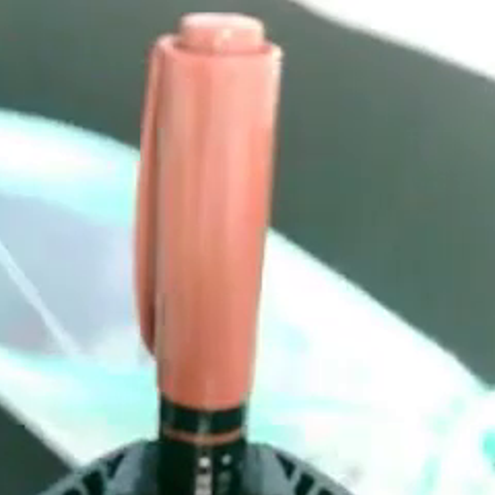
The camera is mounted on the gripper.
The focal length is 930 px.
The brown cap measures 1.7 cm across.
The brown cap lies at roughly 10.5 cm from the camera.
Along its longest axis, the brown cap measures 5.0 cm.
